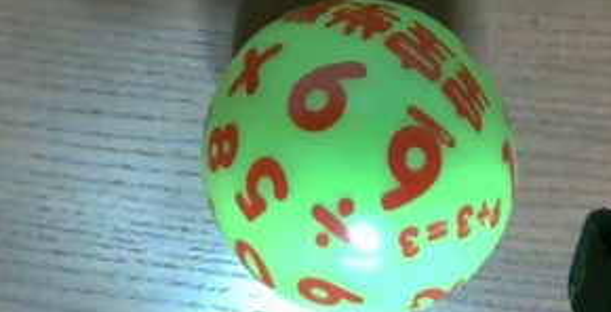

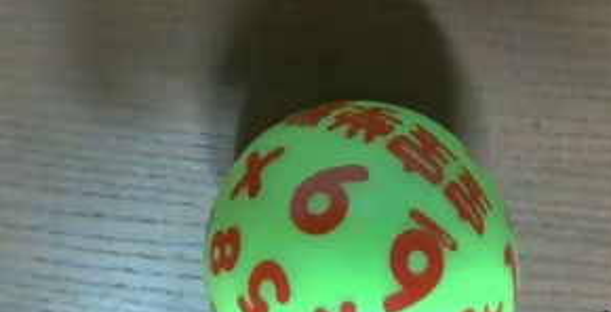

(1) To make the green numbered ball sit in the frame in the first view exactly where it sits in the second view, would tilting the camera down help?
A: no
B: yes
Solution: A
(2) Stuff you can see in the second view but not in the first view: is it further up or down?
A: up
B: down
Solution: A
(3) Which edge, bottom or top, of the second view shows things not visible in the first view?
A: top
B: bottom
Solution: A
